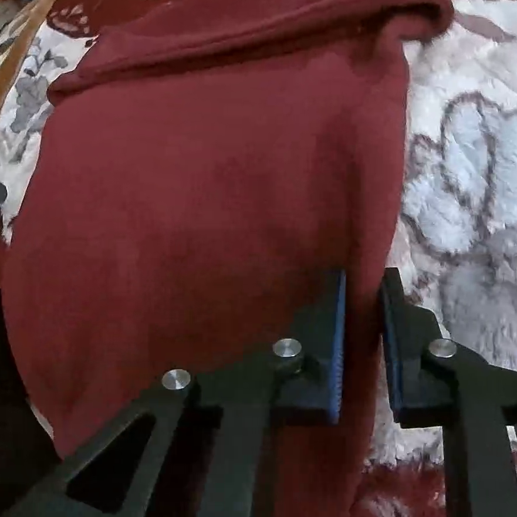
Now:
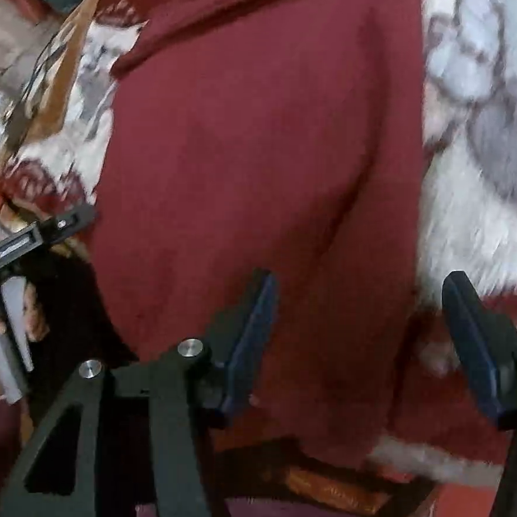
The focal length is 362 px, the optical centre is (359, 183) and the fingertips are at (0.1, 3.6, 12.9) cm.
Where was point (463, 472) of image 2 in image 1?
out of view
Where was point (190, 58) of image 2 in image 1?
[134, 104]
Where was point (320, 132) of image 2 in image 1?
[273, 249]
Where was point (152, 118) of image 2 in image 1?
[82, 163]
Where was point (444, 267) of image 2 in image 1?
[401, 434]
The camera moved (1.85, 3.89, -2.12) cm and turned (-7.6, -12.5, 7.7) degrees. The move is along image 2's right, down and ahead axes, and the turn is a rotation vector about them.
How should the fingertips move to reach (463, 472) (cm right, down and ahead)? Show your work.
In image 1: out of view, so can't triangulate
Depth: about 11.3 cm
Right of the camera: about 4.5 cm
Down from the camera: about 12.4 cm
From the fingertips = (right, down, depth) - fingertips = (4.5, 12.4, 11.3) - (0.1, 3.6, 12.9) = (4.4, 8.8, -1.6) cm
Would the fingertips close on that exact spot? no
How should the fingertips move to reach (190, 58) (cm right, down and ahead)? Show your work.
In image 1: (134, 104)
Lens distortion: too large to triangulate
Depth: about 27.7 cm
Right of the camera: about -14.7 cm
Down from the camera: about -10.9 cm
From the fingertips = (right, down, depth) - fingertips = (-14.7, -10.9, 27.7) - (0.1, 3.6, 12.9) = (-14.8, -14.5, 14.8) cm
Would the fingertips close on that exact spot? no
